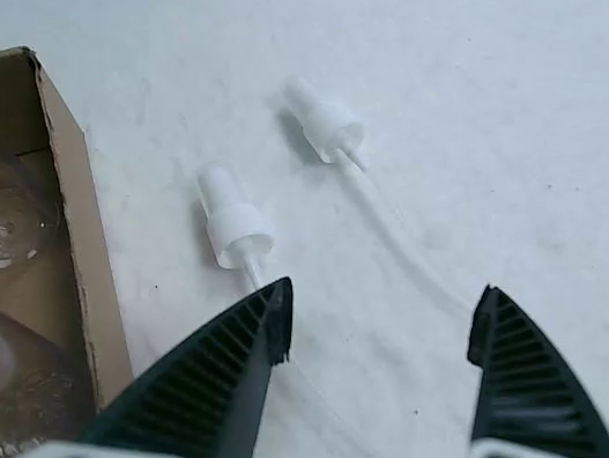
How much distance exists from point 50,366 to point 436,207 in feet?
0.57

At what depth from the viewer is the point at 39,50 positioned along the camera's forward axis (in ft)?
0.95

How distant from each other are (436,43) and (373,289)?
0.16 meters

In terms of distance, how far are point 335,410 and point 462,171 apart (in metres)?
0.13

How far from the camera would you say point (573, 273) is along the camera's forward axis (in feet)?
0.73

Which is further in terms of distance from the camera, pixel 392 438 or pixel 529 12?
pixel 529 12

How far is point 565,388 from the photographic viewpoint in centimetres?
9.0

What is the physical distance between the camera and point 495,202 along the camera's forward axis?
0.788 ft

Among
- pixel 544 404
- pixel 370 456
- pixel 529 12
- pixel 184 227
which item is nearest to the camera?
pixel 544 404

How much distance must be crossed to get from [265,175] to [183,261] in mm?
57

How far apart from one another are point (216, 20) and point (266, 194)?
0.12 metres

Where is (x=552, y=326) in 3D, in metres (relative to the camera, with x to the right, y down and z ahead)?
(0.101, 0.040, 0.209)

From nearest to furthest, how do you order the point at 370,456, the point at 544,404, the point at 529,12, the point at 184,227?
the point at 544,404, the point at 370,456, the point at 184,227, the point at 529,12

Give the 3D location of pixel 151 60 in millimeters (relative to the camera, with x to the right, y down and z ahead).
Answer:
(-83, -91, 289)

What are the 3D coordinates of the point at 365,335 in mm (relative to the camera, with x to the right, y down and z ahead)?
(25, 44, 215)

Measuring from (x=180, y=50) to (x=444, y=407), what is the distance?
227 mm

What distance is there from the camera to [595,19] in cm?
30.0

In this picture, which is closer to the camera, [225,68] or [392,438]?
[392,438]

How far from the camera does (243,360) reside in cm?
10.9

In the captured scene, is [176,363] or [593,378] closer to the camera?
[176,363]

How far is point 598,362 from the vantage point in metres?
0.20

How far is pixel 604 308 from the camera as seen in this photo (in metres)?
0.21

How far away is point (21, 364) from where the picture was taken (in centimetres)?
19.8
